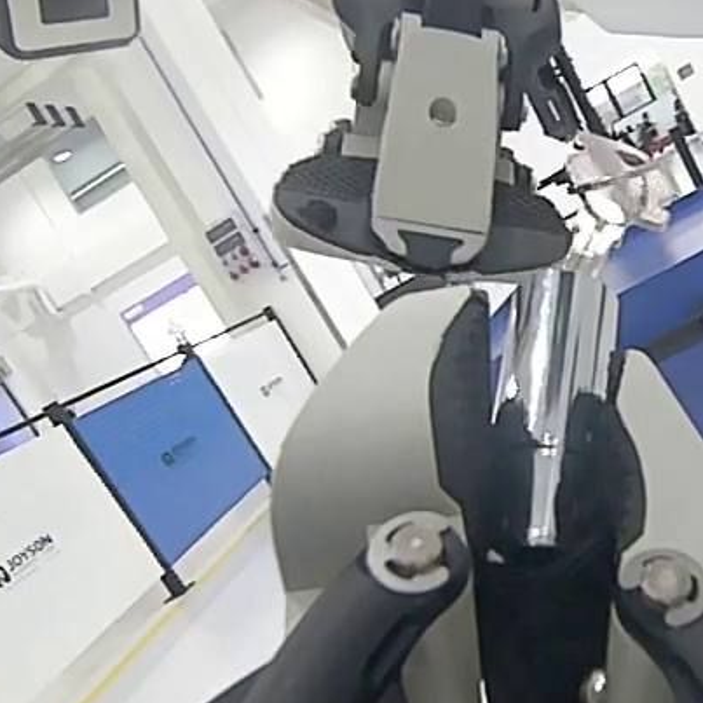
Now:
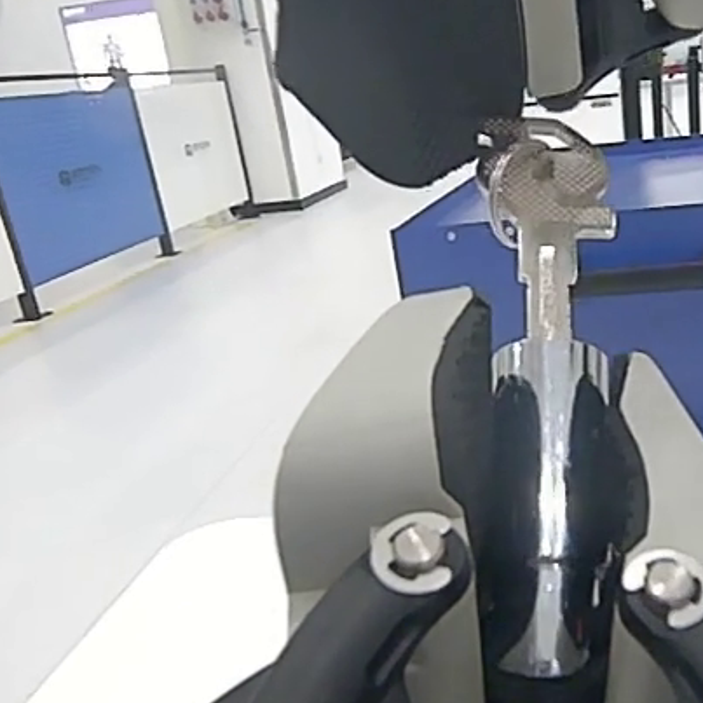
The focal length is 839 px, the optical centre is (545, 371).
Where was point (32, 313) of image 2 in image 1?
[177, 588]
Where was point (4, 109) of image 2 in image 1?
[99, 418]
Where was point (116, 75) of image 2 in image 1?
[184, 352]
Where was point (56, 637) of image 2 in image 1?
out of view
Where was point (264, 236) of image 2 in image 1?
hidden
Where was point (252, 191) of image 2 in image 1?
hidden
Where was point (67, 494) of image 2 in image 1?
out of view
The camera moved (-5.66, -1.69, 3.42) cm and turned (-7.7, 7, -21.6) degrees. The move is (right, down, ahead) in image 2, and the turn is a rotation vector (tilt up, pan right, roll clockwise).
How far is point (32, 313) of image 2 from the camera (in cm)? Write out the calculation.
Same point in image 1: (177, 588)
Lens distortion: too large to triangulate
Estimated depth ~ 417.6 cm
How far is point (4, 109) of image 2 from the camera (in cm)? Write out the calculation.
Same point in image 1: (99, 418)
Lens distortion: too large to triangulate
Estimated depth ~ 411.5 cm
